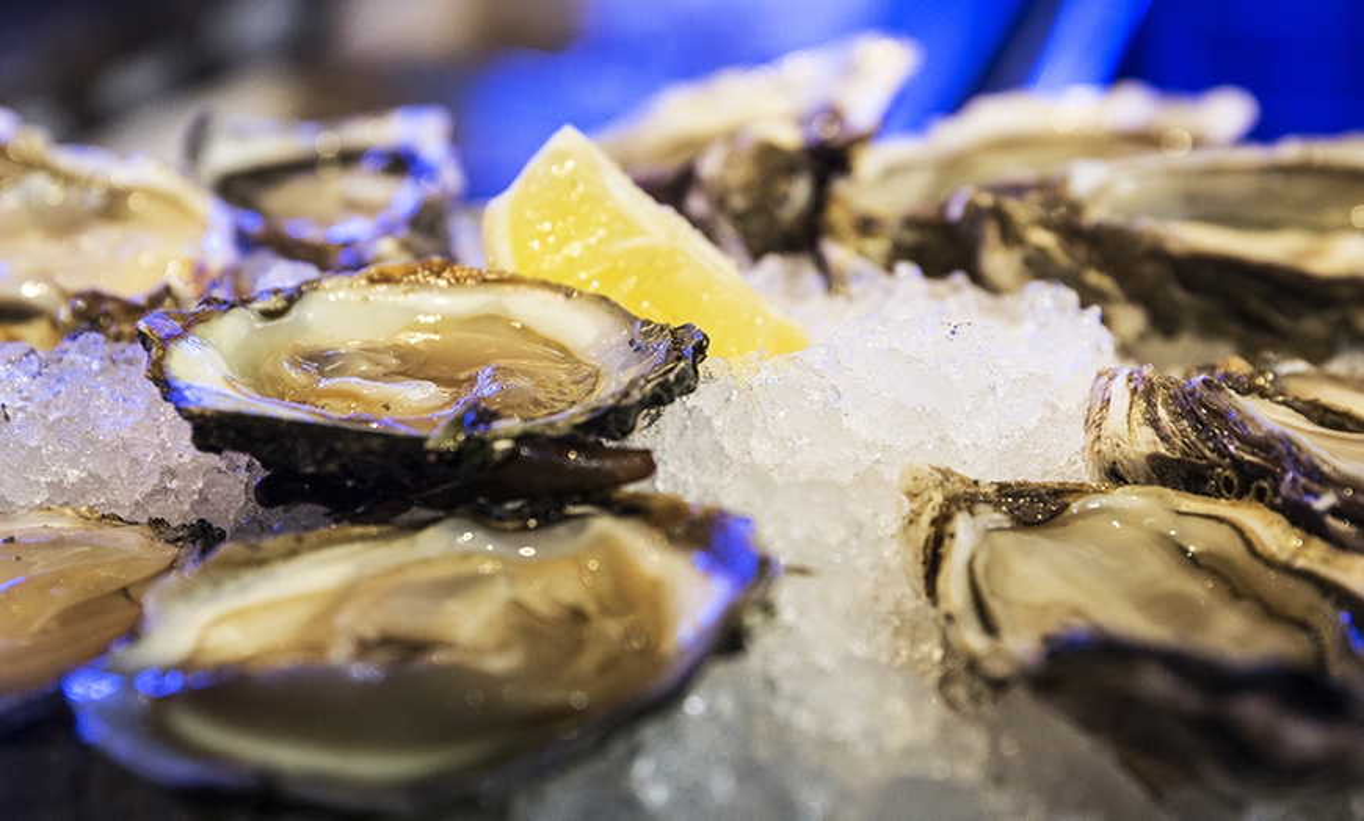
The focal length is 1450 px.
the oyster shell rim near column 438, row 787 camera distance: 0.16m
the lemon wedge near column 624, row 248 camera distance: 0.27m
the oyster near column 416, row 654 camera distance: 0.18m
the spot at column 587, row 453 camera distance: 0.20m
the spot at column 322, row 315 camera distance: 0.23m
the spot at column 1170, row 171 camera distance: 0.35m
